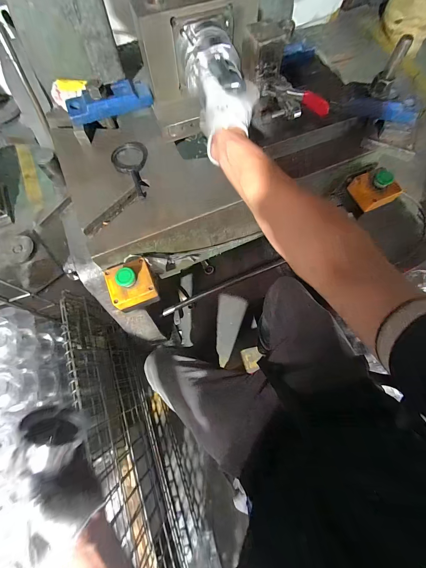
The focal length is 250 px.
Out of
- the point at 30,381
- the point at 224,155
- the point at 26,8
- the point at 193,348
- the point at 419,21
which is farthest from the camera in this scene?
the point at 419,21

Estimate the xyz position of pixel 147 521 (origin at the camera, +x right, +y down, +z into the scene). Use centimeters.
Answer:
(-18.0, 65.0, 68.2)

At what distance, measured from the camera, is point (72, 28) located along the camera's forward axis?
1.462 feet

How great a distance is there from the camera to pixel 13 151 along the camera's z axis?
1468 mm

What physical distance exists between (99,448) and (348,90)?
3.239ft

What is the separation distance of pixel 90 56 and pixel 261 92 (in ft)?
1.16

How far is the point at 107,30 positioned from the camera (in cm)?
46.9

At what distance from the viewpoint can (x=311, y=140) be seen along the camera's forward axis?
466 mm

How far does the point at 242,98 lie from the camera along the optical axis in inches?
14.39

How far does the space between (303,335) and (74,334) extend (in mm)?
632

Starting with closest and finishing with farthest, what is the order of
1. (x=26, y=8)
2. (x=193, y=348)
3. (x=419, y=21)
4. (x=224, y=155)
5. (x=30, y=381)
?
(x=224, y=155), (x=26, y=8), (x=30, y=381), (x=193, y=348), (x=419, y=21)

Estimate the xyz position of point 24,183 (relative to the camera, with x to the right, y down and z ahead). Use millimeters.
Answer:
(-1014, -543, 1344)

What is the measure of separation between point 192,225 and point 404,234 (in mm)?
1420

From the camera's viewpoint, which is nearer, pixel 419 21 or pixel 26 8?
pixel 26 8

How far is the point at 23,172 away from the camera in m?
1.34

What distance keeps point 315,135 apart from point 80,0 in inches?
18.33

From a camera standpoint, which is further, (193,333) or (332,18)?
(332,18)

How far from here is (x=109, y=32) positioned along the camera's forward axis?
47.3 centimetres

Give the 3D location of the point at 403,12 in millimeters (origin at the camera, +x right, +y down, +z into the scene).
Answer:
(1117, -1593, 1462)

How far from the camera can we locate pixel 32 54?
462mm

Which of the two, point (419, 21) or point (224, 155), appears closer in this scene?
point (224, 155)

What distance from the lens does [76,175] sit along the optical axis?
482mm

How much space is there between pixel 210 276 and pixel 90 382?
2.223 ft
